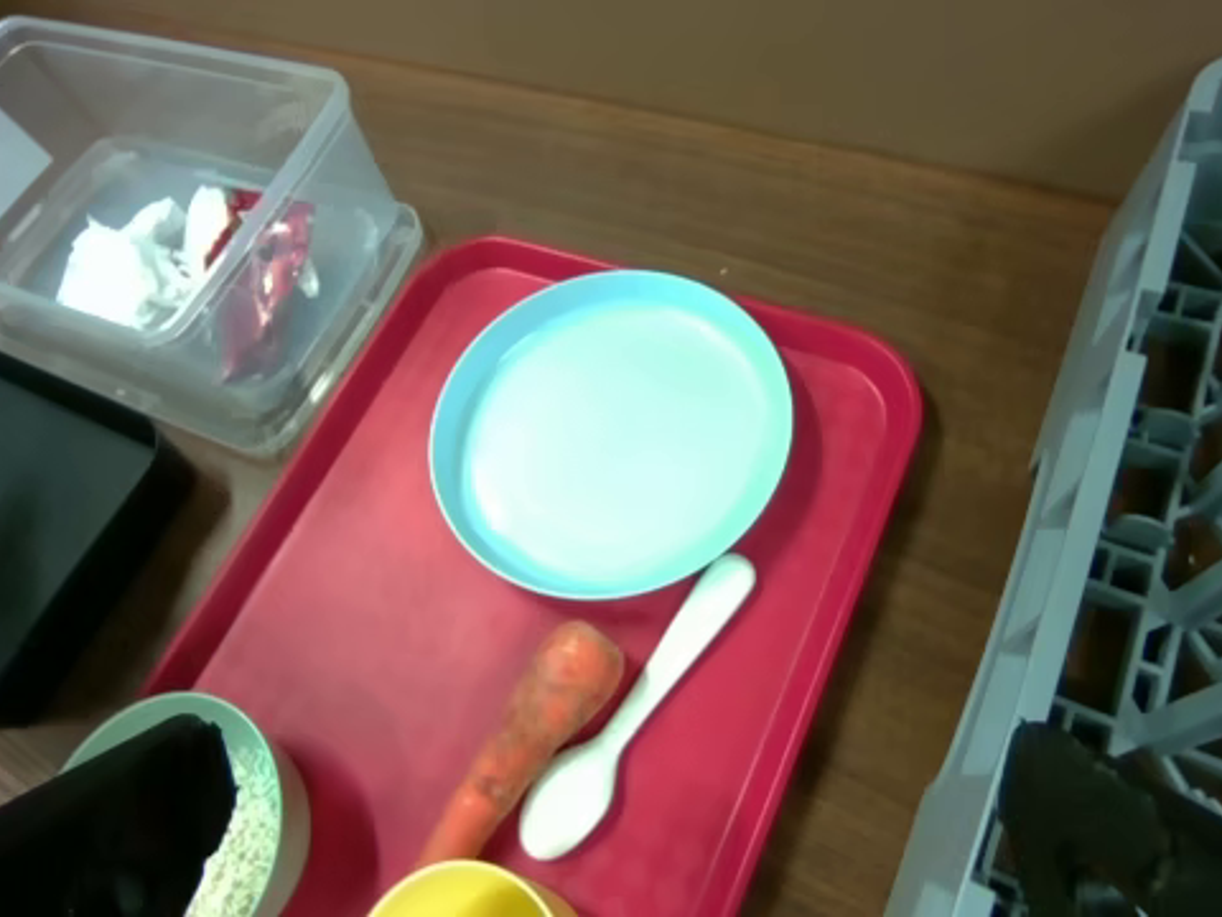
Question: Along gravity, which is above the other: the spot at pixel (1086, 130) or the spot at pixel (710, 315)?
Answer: The spot at pixel (1086, 130).

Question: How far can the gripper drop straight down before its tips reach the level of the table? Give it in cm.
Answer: 27.9 cm.

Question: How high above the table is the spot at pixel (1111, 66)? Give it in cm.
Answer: 8.0 cm.

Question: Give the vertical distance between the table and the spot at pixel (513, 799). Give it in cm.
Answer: 2.1 cm.

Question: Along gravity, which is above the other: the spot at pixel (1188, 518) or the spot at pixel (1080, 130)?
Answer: The spot at pixel (1080, 130).

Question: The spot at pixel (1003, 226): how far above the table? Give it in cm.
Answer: 0.0 cm.

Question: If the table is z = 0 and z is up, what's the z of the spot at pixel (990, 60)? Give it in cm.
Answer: 7.4 cm.

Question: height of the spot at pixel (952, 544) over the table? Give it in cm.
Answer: 0.0 cm.

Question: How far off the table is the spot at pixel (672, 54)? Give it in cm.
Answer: 4.6 cm.

